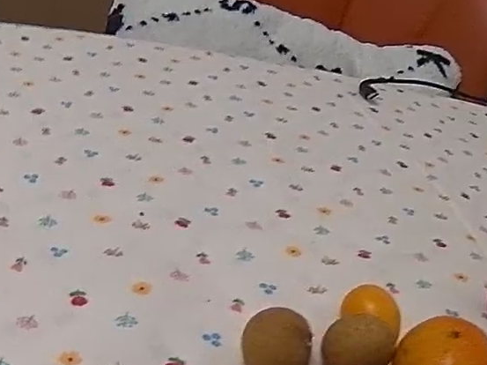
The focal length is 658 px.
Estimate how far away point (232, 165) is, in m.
0.363
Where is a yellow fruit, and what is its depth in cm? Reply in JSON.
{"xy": [369, 307], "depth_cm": 26.1}
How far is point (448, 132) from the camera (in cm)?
51.6
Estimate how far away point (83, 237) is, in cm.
27.0
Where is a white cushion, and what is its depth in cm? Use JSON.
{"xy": [290, 32], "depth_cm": 85.2}
